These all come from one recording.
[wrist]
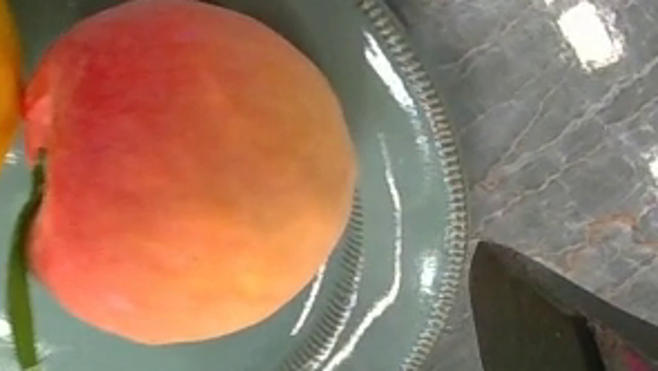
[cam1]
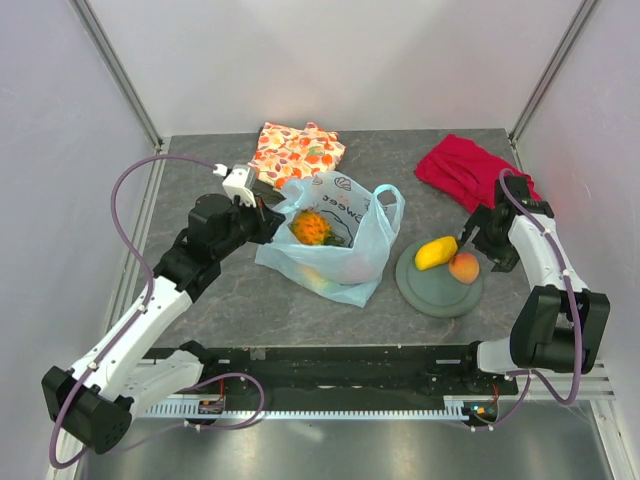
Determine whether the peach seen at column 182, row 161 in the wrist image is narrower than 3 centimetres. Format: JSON {"value": false}
